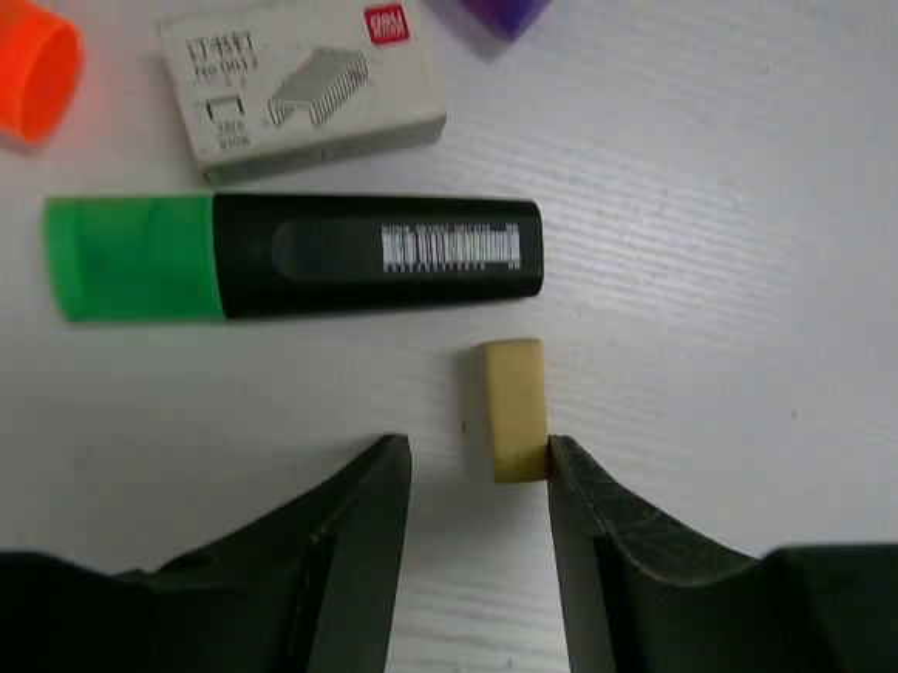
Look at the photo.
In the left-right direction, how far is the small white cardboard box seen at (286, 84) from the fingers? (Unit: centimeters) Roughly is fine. About 4 cm left, I think.
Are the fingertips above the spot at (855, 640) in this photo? Yes.
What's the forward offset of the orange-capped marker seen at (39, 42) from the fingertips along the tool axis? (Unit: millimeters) 43 mm from the fingertips.
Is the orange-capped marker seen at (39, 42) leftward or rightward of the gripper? Going by the photo, left.
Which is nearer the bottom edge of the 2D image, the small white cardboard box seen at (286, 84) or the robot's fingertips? The robot's fingertips are nearer the bottom of the 2D image than the small white cardboard box seen at (286, 84).
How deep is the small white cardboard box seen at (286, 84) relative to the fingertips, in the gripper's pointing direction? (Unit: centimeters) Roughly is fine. 5 cm along the approach axis.
